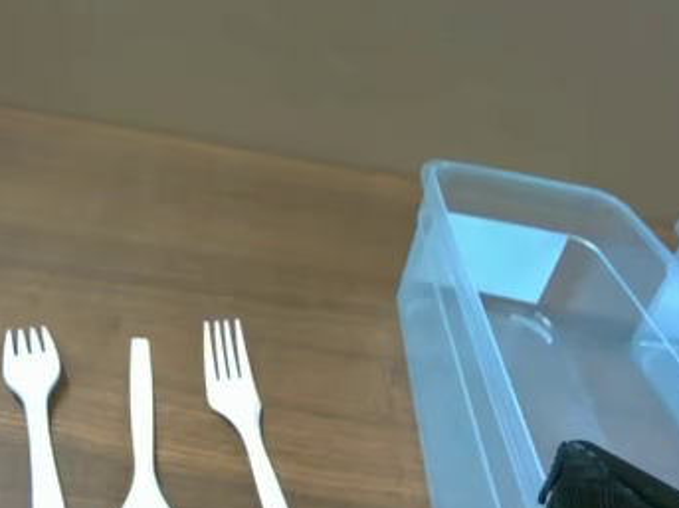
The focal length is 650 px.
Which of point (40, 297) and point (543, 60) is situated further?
point (543, 60)

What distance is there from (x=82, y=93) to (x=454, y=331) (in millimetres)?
449

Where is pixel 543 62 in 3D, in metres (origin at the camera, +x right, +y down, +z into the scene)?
(0.177, -0.170, 0.593)

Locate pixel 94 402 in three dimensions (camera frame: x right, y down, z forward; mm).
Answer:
(-124, 75, 312)

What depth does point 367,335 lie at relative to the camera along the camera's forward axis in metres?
0.414

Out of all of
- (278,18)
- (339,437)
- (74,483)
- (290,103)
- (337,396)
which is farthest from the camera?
(290,103)

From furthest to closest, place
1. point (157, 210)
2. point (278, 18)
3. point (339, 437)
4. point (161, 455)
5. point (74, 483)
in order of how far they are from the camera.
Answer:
point (278, 18) > point (157, 210) > point (339, 437) > point (161, 455) > point (74, 483)

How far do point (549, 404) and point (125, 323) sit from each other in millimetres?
256

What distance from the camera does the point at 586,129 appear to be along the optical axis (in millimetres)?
631

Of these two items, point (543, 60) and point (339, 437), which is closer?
point (339, 437)

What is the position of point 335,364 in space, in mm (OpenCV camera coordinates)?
(-4, 65, 383)

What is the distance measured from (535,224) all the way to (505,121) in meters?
0.211

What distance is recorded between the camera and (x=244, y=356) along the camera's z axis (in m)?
0.368

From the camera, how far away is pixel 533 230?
44.3 centimetres

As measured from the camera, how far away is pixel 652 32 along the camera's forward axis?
1.916 feet

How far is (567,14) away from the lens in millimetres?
571

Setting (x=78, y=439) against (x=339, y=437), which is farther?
(x=339, y=437)

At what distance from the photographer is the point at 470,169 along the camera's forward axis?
41.7 cm

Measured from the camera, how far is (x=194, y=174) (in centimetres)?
54.7

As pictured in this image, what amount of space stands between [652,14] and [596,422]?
0.366 m

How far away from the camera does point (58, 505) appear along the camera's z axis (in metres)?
0.259

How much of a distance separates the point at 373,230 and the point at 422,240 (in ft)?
0.449

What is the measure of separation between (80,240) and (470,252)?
10.54 inches
